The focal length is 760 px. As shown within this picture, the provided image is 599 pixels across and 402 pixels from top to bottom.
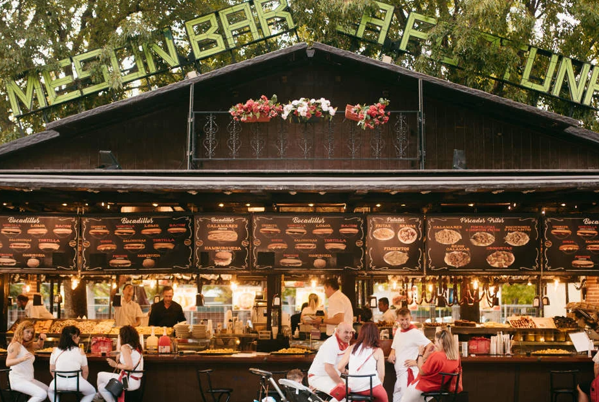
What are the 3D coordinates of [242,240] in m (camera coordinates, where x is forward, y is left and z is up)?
(11.31, 0.85, -0.59)

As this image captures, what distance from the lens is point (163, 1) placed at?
2084 cm

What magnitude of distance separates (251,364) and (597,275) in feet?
17.2

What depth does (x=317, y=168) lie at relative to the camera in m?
12.9

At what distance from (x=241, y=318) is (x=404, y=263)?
1436cm

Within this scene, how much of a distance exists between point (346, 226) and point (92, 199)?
3.89 metres

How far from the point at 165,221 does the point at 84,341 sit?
13.0 feet

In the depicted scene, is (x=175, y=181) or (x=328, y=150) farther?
(x=328, y=150)

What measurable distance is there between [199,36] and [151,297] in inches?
537

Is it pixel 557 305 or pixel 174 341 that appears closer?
pixel 174 341

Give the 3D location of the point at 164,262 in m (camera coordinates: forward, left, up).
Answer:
(11.27, 2.00, -0.92)

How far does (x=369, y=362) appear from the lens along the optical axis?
9189mm

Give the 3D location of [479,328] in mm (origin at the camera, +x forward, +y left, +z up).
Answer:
(14384, -3426, -2419)

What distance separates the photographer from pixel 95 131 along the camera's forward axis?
1313 cm

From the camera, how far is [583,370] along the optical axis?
34.4 ft

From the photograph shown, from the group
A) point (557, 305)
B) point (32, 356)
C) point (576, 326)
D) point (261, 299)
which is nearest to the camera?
point (32, 356)

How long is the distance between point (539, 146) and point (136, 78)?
25.3 ft

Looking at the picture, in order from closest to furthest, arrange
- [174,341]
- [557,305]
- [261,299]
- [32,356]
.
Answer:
[32,356], [174,341], [261,299], [557,305]

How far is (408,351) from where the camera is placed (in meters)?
10.0

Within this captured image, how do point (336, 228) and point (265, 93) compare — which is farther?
point (265, 93)

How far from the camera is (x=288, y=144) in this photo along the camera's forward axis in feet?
42.8

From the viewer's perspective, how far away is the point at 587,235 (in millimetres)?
11181

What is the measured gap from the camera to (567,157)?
1291 centimetres
